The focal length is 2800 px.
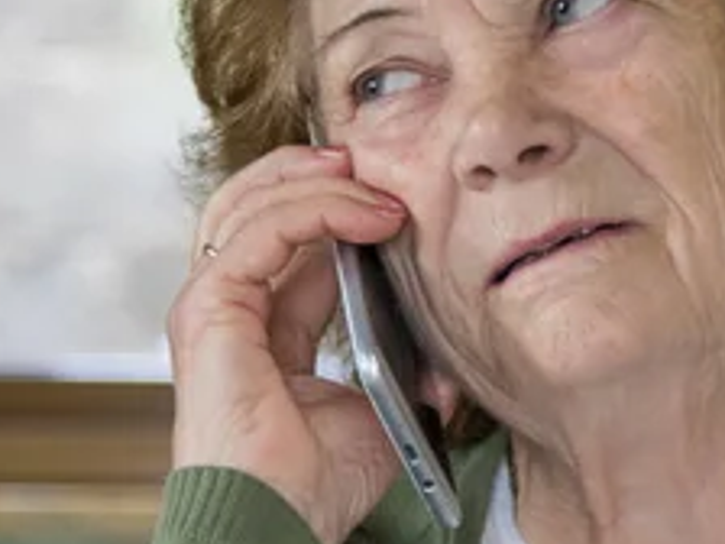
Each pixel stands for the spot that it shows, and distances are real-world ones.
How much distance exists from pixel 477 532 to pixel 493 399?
0.08 m

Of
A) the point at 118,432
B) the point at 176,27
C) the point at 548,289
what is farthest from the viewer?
the point at 118,432

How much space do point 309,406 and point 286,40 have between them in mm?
191

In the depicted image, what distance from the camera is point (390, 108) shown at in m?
1.39

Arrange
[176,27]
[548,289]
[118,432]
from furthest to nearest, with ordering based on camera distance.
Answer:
1. [118,432]
2. [176,27]
3. [548,289]

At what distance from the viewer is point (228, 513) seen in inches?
53.3

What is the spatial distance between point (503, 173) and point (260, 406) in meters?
0.19

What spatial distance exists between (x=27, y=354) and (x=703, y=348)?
69.8 inches

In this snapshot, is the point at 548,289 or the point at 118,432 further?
the point at 118,432

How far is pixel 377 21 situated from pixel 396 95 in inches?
1.6

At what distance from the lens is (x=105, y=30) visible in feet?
10.1

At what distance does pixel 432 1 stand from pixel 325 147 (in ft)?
0.39

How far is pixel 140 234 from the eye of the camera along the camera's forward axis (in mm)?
3057

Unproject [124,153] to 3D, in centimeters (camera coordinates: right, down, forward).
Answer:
(-26, -13, 305)

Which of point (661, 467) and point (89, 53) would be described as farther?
point (89, 53)

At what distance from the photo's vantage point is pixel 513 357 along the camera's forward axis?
1324 millimetres

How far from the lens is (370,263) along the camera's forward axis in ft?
4.66

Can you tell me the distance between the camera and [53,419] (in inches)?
113

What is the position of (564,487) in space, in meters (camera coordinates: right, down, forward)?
(0.10, 0.11, 1.41)

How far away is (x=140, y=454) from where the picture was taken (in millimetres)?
2827

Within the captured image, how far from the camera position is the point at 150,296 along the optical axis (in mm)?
3050

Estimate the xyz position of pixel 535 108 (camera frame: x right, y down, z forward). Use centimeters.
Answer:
(8, -8, 132)
